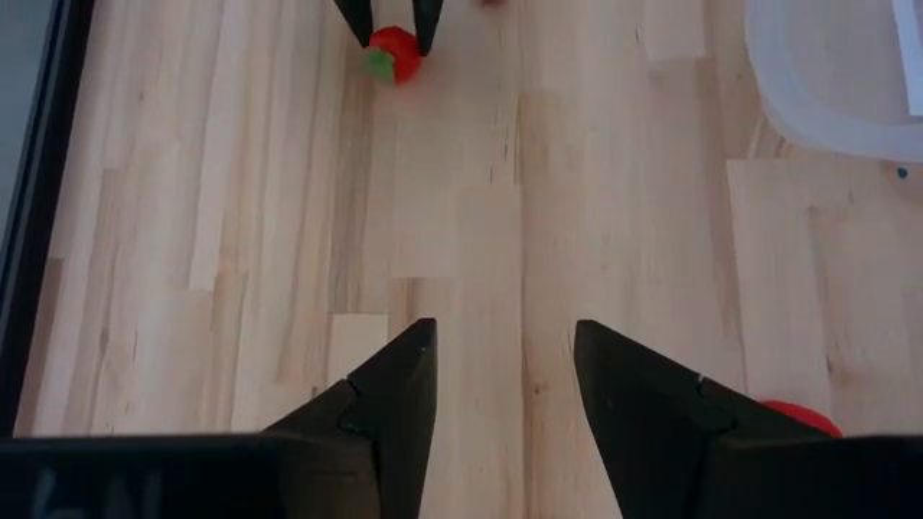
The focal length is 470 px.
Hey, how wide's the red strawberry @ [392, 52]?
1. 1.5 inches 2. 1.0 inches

1. 1.5 inches

